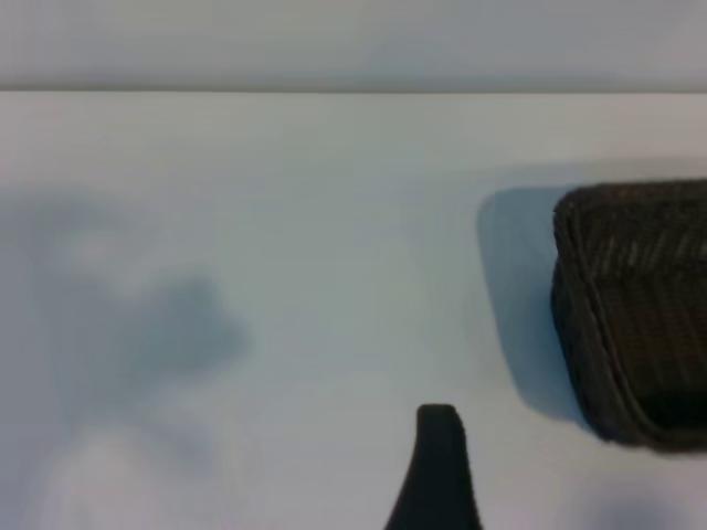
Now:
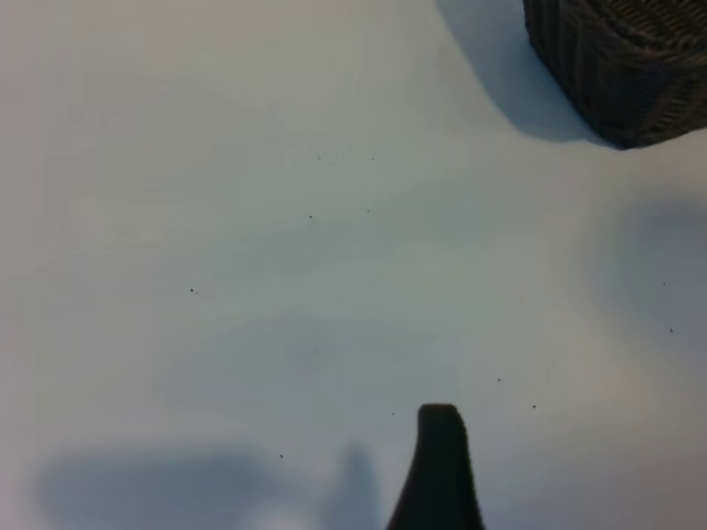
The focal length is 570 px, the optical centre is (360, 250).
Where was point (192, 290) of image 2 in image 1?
out of view
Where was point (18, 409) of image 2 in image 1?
out of view
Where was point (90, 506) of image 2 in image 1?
out of view
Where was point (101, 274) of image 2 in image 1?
[126, 495]
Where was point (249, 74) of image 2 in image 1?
[303, 277]
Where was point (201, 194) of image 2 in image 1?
[233, 419]
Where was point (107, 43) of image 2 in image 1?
[175, 202]
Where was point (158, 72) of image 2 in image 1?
[218, 253]
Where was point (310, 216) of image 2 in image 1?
[328, 470]
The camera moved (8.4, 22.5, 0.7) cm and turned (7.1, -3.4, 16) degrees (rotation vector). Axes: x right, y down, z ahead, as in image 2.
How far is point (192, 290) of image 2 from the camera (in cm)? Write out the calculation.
In image 1: out of view, so can't triangulate
Estimated depth ≈ 34.8 cm
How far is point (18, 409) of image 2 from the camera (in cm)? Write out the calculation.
In image 1: out of view, so can't triangulate
Estimated depth ≈ 30.9 cm
